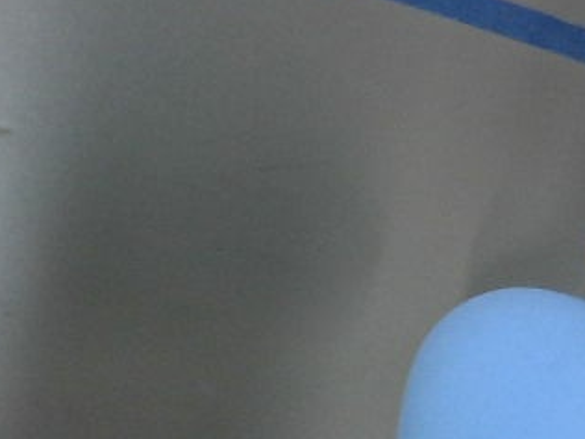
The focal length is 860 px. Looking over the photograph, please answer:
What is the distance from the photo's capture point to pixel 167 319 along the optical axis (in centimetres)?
25.1

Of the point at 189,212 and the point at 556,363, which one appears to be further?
the point at 189,212

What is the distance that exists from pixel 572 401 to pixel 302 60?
0.13m

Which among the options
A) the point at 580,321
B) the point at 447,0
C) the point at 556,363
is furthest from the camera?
the point at 447,0

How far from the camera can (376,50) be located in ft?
0.78

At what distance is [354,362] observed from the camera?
25.4cm

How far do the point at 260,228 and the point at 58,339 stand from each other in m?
0.07

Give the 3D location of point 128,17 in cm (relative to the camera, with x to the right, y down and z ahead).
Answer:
(-4.4, -5.4, 23.7)

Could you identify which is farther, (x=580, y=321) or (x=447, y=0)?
(x=447, y=0)

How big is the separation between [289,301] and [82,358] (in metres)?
0.06

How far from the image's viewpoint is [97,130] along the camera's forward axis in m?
0.24

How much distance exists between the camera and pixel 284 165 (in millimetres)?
244

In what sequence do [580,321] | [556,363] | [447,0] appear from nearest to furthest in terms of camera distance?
[556,363], [580,321], [447,0]

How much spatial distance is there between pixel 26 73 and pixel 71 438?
0.349 feet

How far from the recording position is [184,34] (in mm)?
238

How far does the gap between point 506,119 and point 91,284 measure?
0.13 metres

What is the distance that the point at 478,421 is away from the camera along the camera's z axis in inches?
5.60

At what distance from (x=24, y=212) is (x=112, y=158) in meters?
0.03

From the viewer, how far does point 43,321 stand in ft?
0.82

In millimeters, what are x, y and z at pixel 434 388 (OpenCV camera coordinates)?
(28, 33, 167)

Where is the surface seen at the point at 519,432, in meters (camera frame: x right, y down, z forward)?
(0.036, 0.034, 0.133)

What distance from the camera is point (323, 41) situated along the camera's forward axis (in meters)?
0.24

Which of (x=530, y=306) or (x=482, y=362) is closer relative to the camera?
(x=482, y=362)
